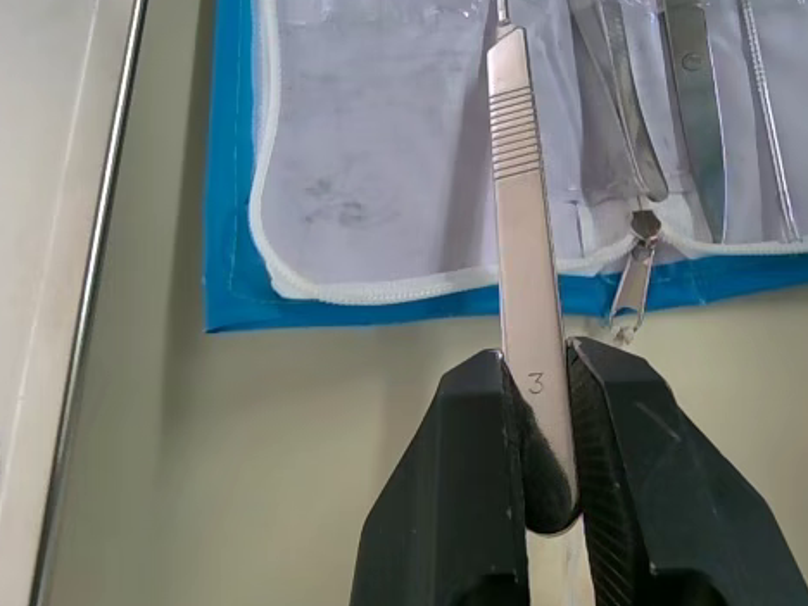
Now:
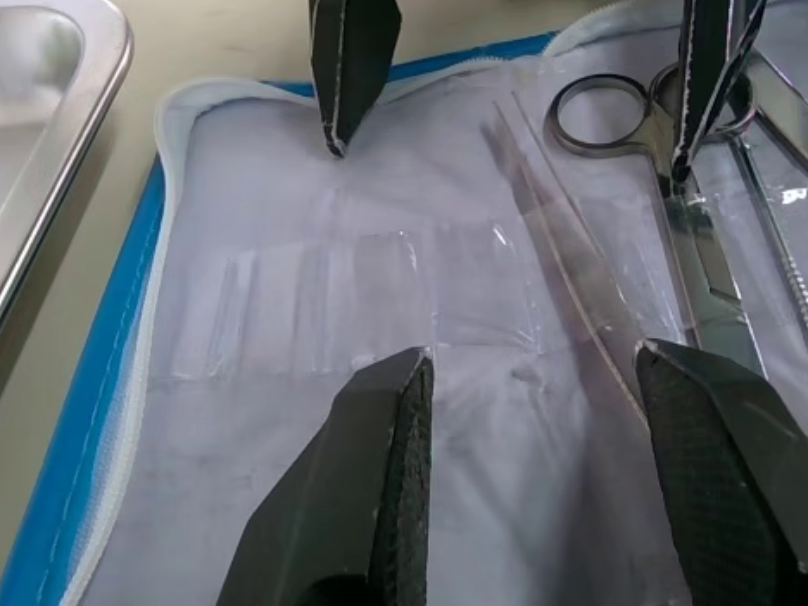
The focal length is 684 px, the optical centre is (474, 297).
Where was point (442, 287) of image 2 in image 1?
out of view
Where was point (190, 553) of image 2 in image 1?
[329, 135]
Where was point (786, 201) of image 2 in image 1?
out of view
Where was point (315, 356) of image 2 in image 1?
[394, 15]
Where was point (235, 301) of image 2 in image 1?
out of view
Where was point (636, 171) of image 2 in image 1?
out of view
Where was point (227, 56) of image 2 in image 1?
out of view
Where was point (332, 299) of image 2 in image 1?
out of view
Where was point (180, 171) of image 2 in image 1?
out of view
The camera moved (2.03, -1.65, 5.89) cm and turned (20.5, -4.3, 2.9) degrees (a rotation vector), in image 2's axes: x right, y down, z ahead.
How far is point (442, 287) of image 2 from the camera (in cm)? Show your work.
Match in image 1: out of view, so can't triangulate
Depth by eye ≈ 13.0 cm
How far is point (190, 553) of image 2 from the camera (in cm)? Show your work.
Match in image 1: (329, 135)
Lens distortion: small
With the camera's turn undone = (329, 135) rotated by (-20.5, 4.3, -2.9) degrees = (383, 390)
Shift in x = 383 - 190 = 193 px
Pixels from centre = 383 - 474 = -91 px
Depth = (focal length · move right - pixels from centre · move ahead) / shift = (684 · 2.03 - (-91) · 5.89) / 193 = (1388.52 - (-535.99)) / 193 = 1924.51 / 193 = 10.0 cm
